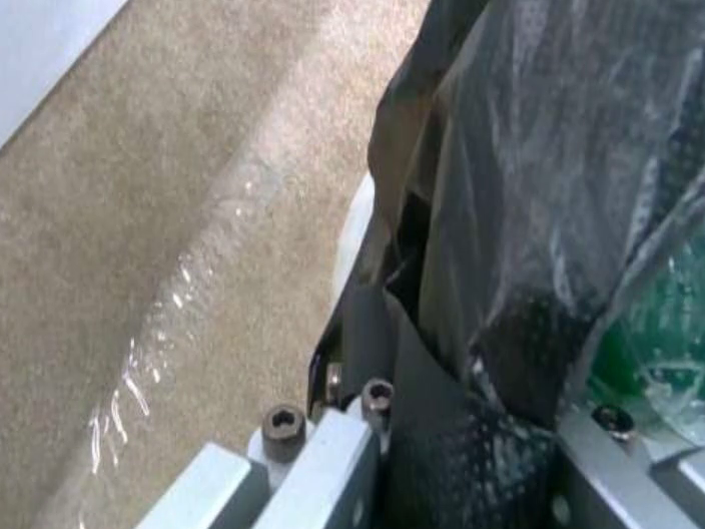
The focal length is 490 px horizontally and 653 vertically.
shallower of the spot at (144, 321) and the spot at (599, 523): The spot at (599, 523)
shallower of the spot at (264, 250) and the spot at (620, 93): The spot at (620, 93)
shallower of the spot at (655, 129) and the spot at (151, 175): The spot at (655, 129)
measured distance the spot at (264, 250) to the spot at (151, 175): 108 mm
